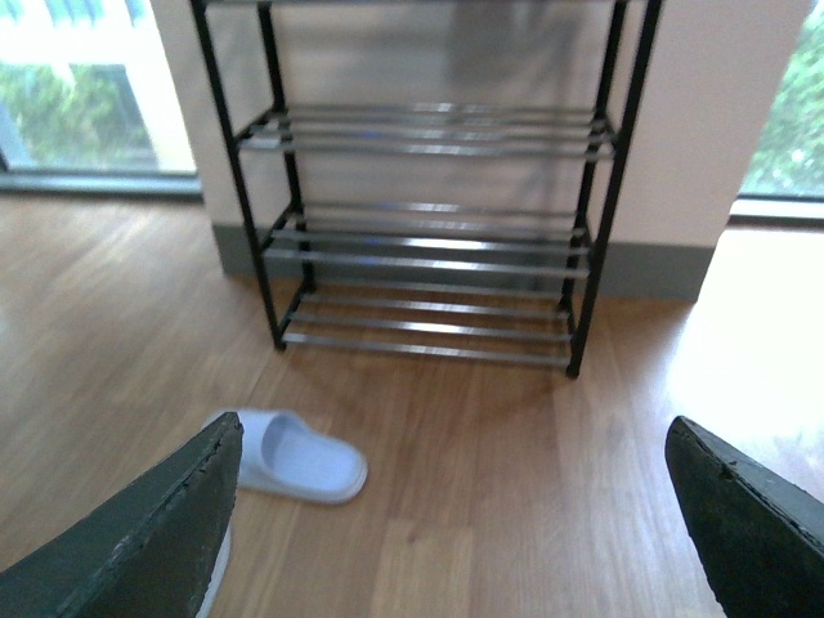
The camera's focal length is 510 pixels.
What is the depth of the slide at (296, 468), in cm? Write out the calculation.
True size ≈ 9.7 cm
Edges: (291, 498), (306, 423)
Apparent size = √((306 − 291)² + (498 − 423)²) = 76 px
Distance = focal length × true size / apparent size = 510 × 9.7 / 76 = 65.1 cm
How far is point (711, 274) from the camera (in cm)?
98.9
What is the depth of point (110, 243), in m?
1.08
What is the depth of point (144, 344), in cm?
86.2
